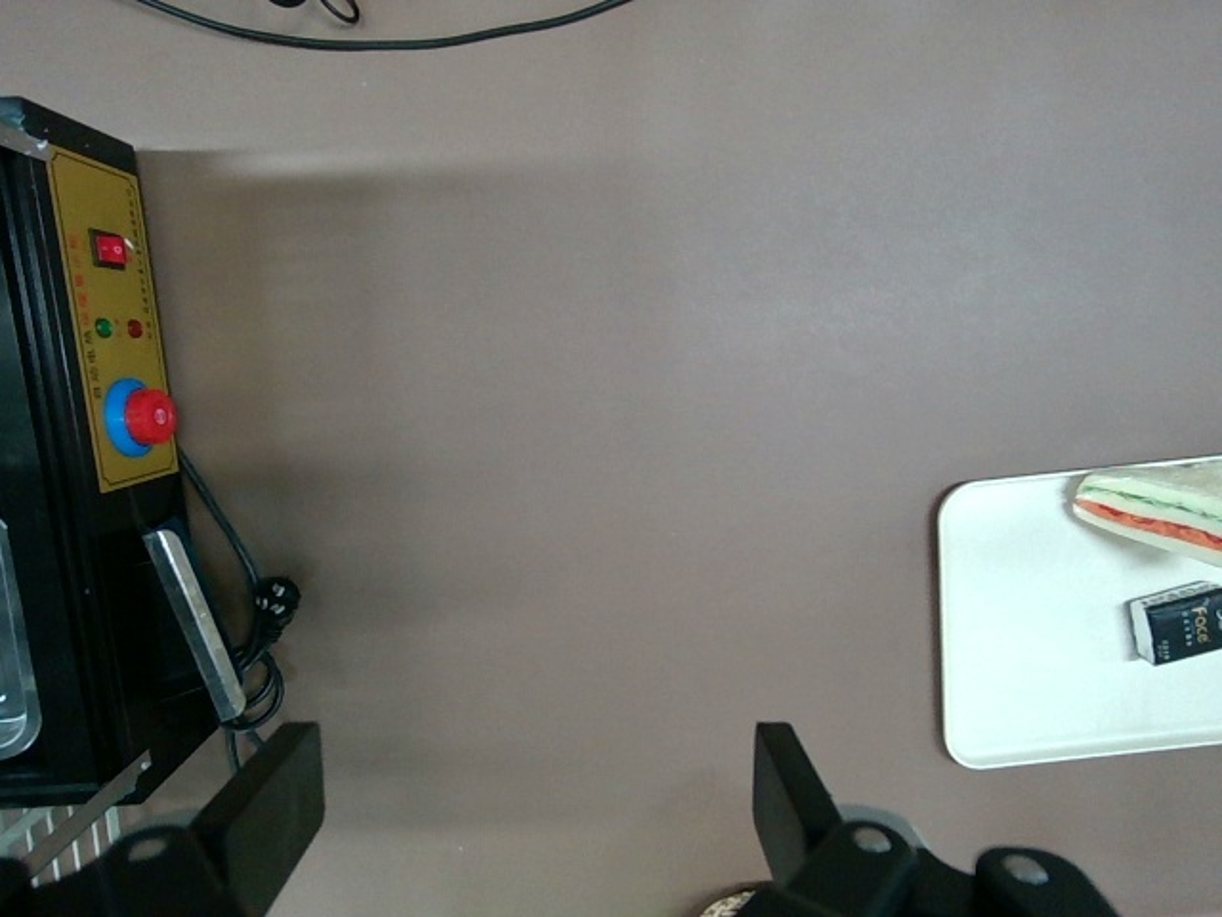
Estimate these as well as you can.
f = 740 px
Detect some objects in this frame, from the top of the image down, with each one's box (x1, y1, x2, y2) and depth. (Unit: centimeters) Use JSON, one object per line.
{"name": "sandwich", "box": [1073, 458, 1222, 565], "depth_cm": 53.6}
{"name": "white rectangular tray", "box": [938, 472, 1222, 768], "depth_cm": 63.3}
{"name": "small black box", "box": [1128, 581, 1222, 665], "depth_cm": 60.3}

